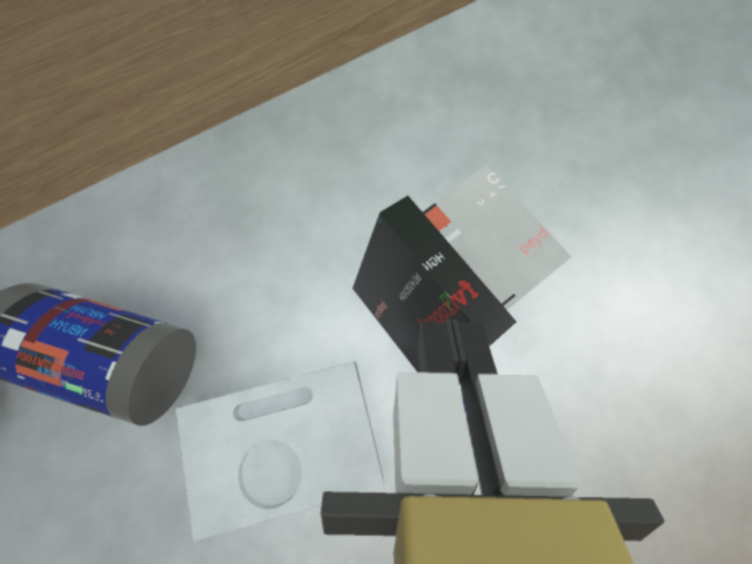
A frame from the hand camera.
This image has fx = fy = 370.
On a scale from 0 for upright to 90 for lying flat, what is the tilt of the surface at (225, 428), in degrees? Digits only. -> 90
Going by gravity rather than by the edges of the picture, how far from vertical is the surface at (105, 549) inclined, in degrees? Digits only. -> 90
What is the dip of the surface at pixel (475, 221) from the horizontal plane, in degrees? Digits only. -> 0
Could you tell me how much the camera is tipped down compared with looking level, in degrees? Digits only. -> 77
